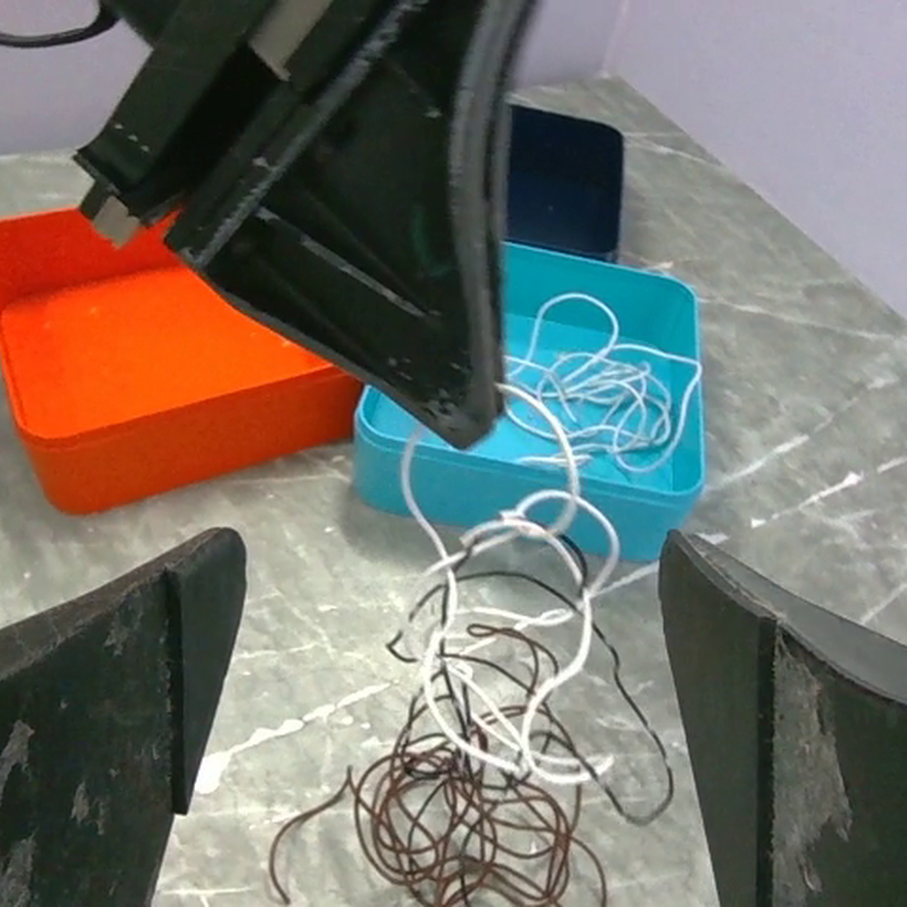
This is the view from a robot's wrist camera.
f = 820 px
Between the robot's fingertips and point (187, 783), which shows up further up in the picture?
The robot's fingertips are further up in the picture.
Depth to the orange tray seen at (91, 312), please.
Close to 20.2 inches.
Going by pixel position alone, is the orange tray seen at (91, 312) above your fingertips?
Yes.
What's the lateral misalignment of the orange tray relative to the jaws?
Estimate: 9.5 inches to the left.
